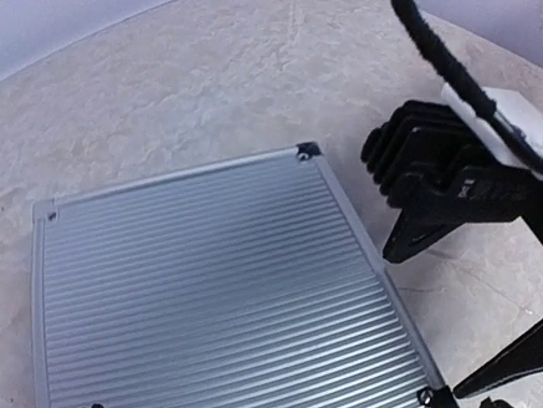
### What's the camera's distance to point (226, 225), in centimetres?
26.0 cm from the camera.

### What's the camera's distance to point (72, 284), in centimetres?
22.9 cm from the camera.

### What's the camera's distance to point (267, 142), in centimetres?
40.8 cm from the camera.

